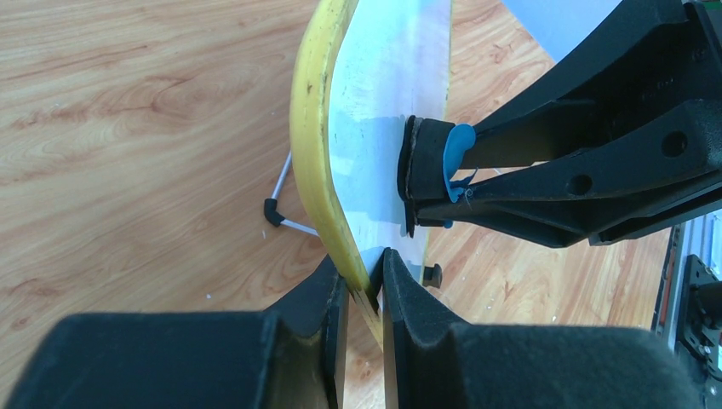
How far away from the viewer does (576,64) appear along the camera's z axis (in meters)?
0.143

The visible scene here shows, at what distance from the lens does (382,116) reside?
0.143 m

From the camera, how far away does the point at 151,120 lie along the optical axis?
0.294m

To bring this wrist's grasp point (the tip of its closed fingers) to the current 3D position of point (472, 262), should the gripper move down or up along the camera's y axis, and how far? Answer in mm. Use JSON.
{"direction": "down", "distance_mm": 39}

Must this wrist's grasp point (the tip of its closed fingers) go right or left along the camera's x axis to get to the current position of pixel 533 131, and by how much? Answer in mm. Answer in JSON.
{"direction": "right", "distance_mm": 76}

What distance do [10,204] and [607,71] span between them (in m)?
0.332

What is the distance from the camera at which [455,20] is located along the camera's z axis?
0.593m

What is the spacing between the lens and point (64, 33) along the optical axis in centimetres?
29.0

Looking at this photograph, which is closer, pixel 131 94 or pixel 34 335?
pixel 34 335

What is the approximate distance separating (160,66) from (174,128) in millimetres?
64

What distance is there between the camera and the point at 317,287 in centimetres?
9.7

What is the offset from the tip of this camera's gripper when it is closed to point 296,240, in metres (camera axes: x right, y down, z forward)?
(-0.059, 0.009, 0.161)

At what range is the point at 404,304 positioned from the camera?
87mm

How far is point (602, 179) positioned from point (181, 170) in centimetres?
28.1

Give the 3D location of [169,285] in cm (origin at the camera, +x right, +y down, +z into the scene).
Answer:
(-13.7, 5.3, 25.4)

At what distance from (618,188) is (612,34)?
0.184 ft

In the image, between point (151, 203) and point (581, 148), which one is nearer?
point (581, 148)

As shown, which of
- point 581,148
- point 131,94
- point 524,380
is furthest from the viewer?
point 131,94

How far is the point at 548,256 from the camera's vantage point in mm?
453

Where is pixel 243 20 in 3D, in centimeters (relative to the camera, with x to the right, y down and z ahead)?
(-13.0, -19.8, 38.4)

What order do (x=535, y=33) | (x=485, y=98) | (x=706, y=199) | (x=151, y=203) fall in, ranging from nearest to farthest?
(x=706, y=199) < (x=151, y=203) < (x=485, y=98) < (x=535, y=33)

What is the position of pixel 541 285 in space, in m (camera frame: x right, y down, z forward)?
(0.202, 0.090, 0.425)

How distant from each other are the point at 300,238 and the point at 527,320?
0.852 ft

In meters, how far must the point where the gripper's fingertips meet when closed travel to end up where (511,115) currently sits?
0.090

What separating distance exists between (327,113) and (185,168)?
0.794 ft

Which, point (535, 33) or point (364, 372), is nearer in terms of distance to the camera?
point (364, 372)

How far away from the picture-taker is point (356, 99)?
0.119m
